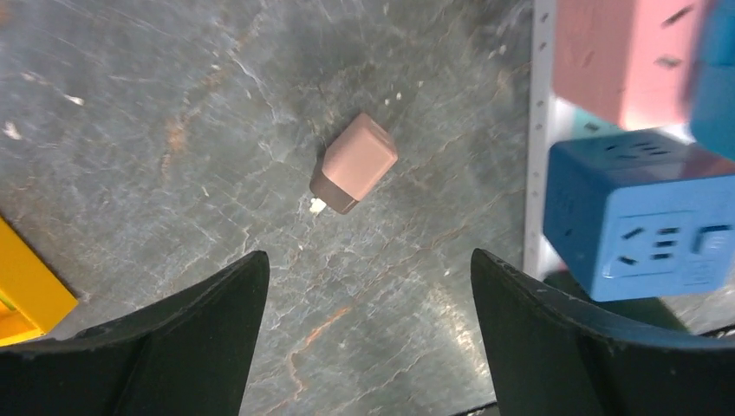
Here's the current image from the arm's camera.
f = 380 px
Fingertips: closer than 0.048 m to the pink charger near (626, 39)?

No.

